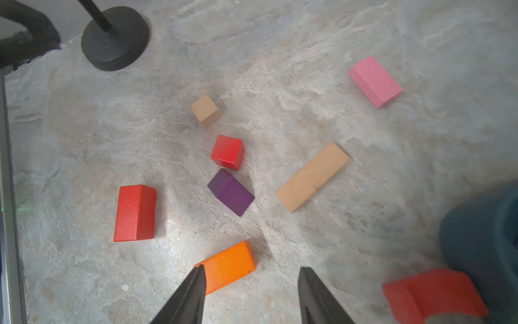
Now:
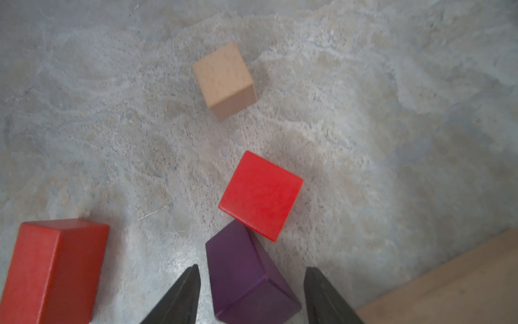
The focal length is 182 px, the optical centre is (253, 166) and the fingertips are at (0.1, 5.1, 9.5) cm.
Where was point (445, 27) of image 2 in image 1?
[294, 75]
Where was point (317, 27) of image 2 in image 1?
[244, 81]
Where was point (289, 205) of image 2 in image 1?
[237, 150]
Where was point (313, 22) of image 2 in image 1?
[241, 79]
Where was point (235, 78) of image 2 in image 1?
[210, 108]
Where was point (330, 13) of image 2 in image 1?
[248, 74]
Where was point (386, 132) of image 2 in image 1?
[278, 120]
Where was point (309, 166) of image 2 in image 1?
[249, 140]
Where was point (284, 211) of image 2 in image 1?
[236, 152]
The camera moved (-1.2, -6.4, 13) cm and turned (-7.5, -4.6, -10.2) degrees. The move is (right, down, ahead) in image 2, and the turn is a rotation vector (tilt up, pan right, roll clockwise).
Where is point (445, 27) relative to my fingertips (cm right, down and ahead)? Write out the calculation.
Match in image 1: (294, 75)
Lens distortion: small
Without the rotation = (294, 75) rotated by (7.5, 4.6, 10.2) degrees = (333, 51)
Shift in x = 333 - 445 = -112 px
Pixels from centre = 333 - 253 = 80 px
Depth = (focal length * move right - pixels from centre * move ahead) / shift = (182 * (-1.2) - 80 * 13) / (-112) = (-218.4 - 1040) / (-112) = -1258.4 / (-112) = 11.2 cm
Right of the camera ~ 11.8 cm
Down from the camera ~ -8.0 cm
Offset = (right, down, depth) - fingertips = (11.8, -8.0, 11.2) - (0.1, 5.1, 9.5) = (11.7, -13.1, 1.7) cm
Between the fingers? no
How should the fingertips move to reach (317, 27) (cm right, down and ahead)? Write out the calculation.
Match in image 1: (244, 81)
Lens distortion: small
Without the rotation = (244, 81) rotated by (7.5, 4.6, 10.2) degrees = (277, 51)
Shift in x = 277 - 317 = -40 px
Pixels from centre = 277 - 253 = 24 px
Depth = (focal length * move right - pixels from centre * move ahead) / shift = (182 * (-1.2) - 24 * 13) / (-40) = (-218.4 - 312) / (-40) = -530.4 / (-40) = 13.3 cm
Right of the camera ~ 4.7 cm
Down from the camera ~ -9.6 cm
Offset = (right, down, depth) - fingertips = (4.7, -9.6, 13.3) - (0.1, 5.1, 9.5) = (4.6, -14.7, 3.8) cm
Between the fingers? no
